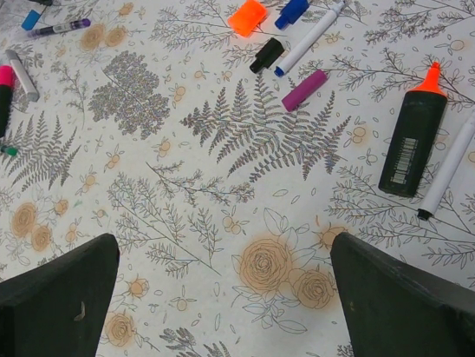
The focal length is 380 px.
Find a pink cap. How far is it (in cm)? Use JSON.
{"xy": [4, 73], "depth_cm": 50.5}
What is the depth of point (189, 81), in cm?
37.6
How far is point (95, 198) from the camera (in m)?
0.382
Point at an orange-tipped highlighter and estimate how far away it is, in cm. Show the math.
Position in the image: (426, 99)
Edge pixels: (397, 122), (435, 135)
Size in the image = √((435 - 397)² + (135 - 122)²) = 40 px
Real size ≈ 2.6 cm
Depth = focal length · real size / size in the image = 380 · 2.6 / 40 = 24.7 cm
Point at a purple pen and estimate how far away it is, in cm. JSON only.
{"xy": [75, 25], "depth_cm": 48.4}
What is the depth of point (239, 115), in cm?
33.8
